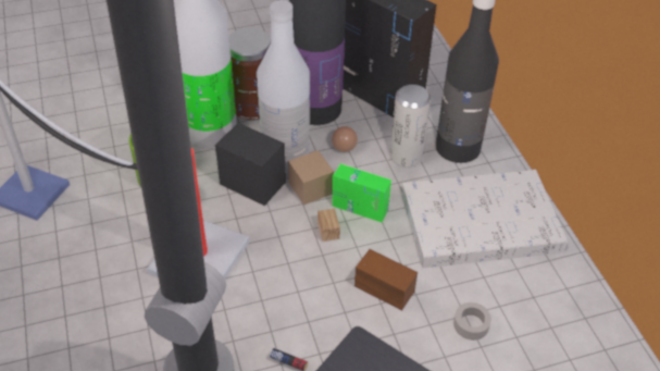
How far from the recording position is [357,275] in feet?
3.78

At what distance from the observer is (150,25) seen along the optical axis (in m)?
0.63

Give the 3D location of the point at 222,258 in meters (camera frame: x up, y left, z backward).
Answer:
(-0.104, 0.154, -1.186)

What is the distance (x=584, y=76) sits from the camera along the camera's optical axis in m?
2.76

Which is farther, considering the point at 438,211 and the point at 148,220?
the point at 438,211

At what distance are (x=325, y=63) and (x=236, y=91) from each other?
0.533ft

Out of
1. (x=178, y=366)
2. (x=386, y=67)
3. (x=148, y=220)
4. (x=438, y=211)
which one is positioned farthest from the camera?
(x=386, y=67)

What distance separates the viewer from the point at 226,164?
1257 millimetres

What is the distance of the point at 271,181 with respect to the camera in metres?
1.26

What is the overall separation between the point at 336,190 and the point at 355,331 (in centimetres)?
23.3

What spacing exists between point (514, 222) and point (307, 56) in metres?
0.41

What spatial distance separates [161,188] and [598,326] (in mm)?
667

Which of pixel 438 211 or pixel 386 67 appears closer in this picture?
pixel 438 211

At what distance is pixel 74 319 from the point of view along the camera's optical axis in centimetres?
113.0

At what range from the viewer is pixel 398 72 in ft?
4.40

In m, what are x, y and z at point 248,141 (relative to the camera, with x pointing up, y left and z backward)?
(0.065, 0.123, -1.244)

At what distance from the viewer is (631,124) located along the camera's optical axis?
2604mm
